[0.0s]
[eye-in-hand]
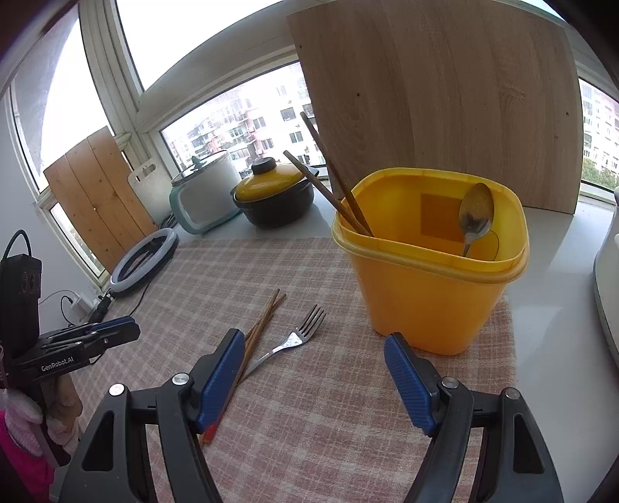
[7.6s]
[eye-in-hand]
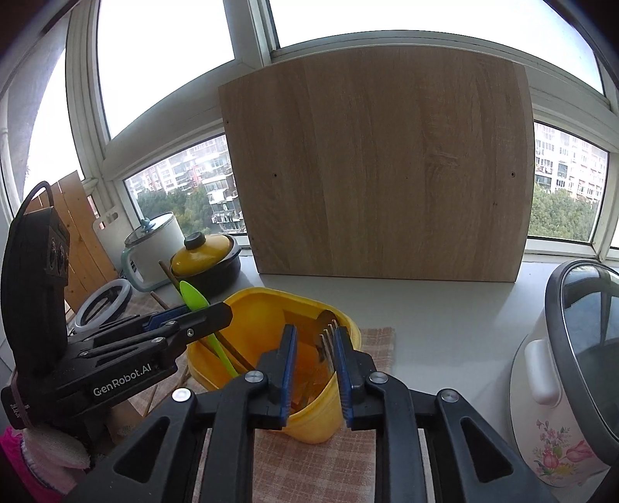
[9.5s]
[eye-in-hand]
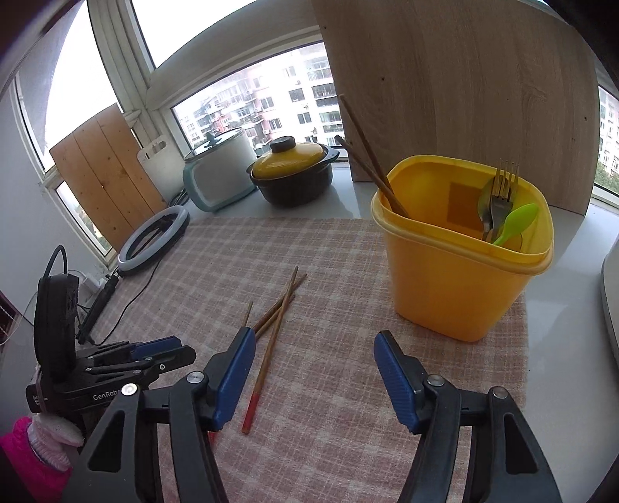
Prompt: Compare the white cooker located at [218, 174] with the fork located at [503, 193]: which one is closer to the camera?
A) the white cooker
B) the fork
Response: B) the fork

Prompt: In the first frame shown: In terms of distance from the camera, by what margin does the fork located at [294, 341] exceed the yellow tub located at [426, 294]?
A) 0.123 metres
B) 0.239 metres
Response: A) 0.123 metres

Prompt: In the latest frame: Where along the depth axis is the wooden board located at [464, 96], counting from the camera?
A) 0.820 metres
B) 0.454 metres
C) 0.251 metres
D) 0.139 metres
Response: C) 0.251 metres

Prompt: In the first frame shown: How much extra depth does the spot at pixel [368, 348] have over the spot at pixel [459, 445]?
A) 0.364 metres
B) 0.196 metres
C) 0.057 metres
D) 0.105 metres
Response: B) 0.196 metres

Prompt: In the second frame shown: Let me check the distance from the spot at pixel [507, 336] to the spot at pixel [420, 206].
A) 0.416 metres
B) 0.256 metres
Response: B) 0.256 metres

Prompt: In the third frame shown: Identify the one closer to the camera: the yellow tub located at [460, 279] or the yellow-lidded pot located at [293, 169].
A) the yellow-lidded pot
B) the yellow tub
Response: B) the yellow tub

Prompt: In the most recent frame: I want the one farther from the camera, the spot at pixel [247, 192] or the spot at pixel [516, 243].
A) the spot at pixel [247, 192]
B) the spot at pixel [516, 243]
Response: A) the spot at pixel [247, 192]

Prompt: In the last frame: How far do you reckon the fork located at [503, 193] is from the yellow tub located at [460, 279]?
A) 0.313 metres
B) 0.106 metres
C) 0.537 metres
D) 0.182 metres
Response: B) 0.106 metres

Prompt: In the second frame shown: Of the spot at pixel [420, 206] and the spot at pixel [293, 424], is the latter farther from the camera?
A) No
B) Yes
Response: A) No

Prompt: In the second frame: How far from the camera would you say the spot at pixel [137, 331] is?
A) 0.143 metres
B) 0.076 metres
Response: A) 0.143 metres

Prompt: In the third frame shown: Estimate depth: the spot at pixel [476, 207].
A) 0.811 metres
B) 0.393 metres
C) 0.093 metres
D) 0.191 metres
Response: D) 0.191 metres

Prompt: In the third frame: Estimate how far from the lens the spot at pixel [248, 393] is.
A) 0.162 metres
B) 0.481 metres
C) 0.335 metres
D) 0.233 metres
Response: D) 0.233 metres

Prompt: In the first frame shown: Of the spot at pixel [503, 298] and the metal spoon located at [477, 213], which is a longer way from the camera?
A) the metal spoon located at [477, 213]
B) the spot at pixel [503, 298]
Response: B) the spot at pixel [503, 298]

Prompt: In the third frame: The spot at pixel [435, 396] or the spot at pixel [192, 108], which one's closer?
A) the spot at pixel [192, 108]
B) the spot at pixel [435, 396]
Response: B) the spot at pixel [435, 396]

